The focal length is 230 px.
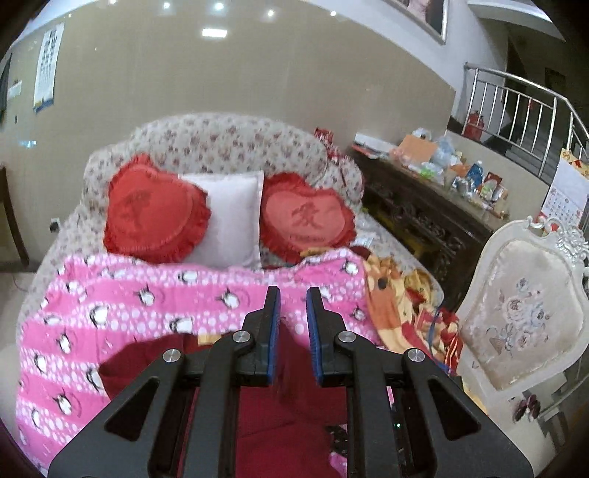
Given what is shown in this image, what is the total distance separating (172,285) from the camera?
463mm

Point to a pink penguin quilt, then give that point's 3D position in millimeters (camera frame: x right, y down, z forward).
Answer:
(122,305), at (-349, 133, 358)

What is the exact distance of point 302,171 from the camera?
975 mm

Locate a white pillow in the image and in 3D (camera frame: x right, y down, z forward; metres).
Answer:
(228, 221), at (-0.217, -0.070, 0.767)

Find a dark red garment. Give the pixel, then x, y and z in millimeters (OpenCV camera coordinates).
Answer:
[140, 364], at (-258, 211, 281)

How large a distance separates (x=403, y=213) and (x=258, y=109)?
3.102 ft

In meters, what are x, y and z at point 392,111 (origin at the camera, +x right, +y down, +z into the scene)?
(0.725, -0.934, 1.318)

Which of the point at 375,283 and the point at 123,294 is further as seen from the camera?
the point at 375,283

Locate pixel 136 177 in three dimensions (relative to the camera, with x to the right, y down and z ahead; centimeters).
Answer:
(-54.3, -22.4, 63.9)

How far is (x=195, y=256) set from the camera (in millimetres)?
704

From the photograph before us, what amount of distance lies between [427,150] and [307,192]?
0.949 metres

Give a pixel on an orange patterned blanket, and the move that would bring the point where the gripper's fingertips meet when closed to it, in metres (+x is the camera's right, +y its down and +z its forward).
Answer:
[390, 305], offset (0.259, 0.133, 0.404)

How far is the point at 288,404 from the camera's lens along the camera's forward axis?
313 millimetres

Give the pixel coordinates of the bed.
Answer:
(55, 254)

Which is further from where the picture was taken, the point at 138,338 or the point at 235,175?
the point at 235,175

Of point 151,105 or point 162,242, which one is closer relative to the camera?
point 162,242

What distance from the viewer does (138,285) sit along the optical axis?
16.56 inches

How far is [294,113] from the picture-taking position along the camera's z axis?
3.664 feet

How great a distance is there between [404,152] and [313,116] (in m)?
0.617

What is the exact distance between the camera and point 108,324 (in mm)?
316

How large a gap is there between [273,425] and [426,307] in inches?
21.50

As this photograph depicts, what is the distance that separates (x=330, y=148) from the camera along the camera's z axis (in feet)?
3.454
